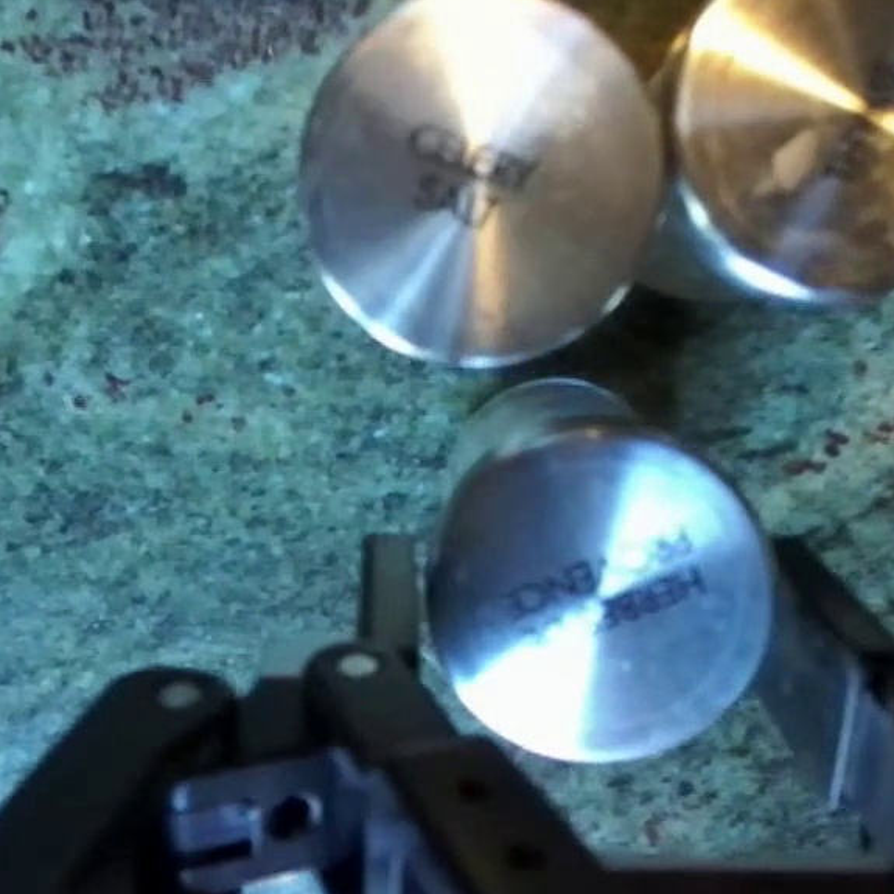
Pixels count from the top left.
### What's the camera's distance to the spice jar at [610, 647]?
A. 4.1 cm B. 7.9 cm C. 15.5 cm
C

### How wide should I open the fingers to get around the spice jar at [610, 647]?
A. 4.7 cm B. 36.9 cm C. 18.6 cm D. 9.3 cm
A

